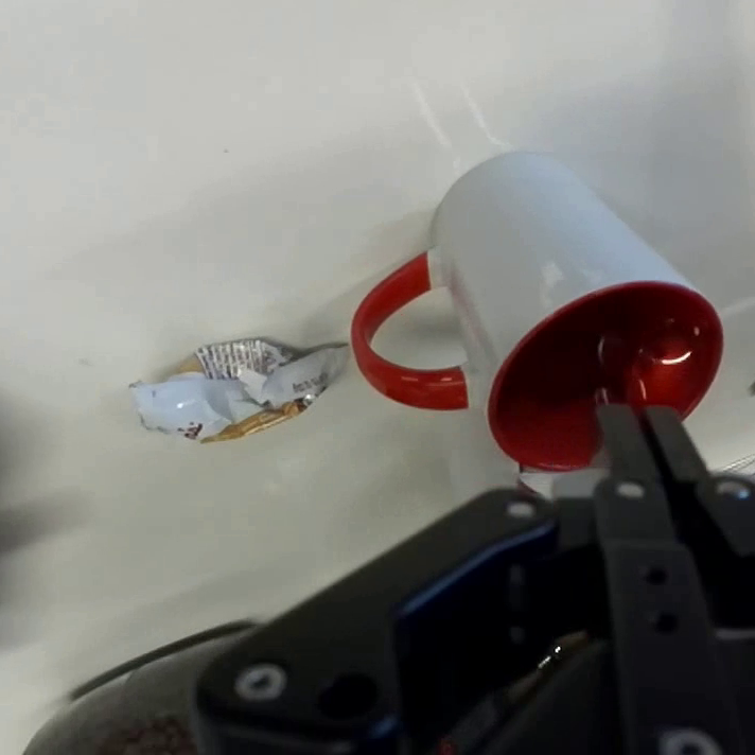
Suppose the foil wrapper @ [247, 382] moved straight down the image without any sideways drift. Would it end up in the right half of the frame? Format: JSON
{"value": "no"}
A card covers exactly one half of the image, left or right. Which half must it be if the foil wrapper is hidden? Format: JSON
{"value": "left"}
